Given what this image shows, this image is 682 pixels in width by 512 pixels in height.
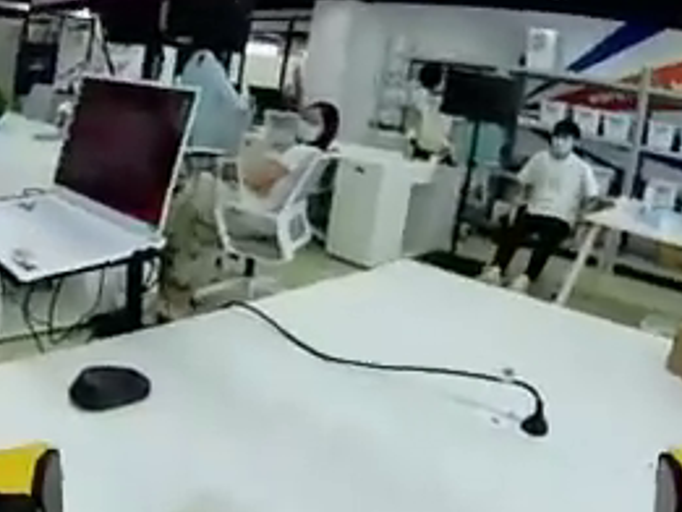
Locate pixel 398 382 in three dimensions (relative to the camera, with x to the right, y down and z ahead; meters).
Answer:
(0.081, 0.180, 0.768)

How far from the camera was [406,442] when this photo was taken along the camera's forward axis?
62.4 cm

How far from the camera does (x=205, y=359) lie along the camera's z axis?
2.455 ft

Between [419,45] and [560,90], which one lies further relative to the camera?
[419,45]

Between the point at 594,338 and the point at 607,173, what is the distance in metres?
4.99

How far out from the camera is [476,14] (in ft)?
20.25

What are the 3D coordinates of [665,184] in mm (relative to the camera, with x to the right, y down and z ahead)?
(3259, -671, 4850)

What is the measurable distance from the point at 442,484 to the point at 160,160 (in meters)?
0.62

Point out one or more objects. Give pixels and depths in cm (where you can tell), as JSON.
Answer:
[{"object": "open laptop", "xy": [71, 199], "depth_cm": 94.0}, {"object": "black cable", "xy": [385, 361]}, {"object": "black mouse", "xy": [103, 387], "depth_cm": 58.1}]

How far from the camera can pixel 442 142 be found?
4885 mm

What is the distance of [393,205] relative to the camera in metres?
4.12

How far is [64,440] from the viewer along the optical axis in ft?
1.66

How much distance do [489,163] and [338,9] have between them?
2887 mm

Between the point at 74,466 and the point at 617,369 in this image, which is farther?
the point at 617,369

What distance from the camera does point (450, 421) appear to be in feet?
2.22

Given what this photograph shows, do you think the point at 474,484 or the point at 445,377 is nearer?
the point at 474,484

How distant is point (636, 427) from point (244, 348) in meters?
0.59

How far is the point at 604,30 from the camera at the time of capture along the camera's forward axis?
5.49 metres
